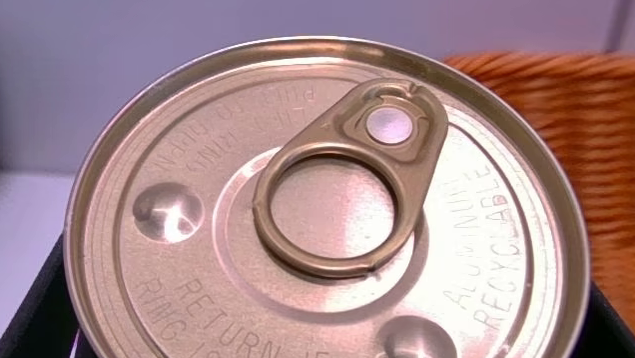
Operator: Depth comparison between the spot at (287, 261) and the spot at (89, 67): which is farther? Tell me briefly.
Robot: That's the spot at (89, 67).
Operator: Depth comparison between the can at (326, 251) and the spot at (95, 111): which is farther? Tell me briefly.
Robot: That's the spot at (95, 111).
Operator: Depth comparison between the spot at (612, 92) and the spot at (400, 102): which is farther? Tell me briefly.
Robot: That's the spot at (612, 92).
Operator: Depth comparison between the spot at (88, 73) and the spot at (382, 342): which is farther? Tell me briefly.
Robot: That's the spot at (88, 73).
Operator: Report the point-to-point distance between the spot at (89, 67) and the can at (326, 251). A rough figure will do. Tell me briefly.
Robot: Close to 0.30 m.
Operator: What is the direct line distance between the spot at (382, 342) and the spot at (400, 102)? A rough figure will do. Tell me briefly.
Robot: It comes to 0.04 m.
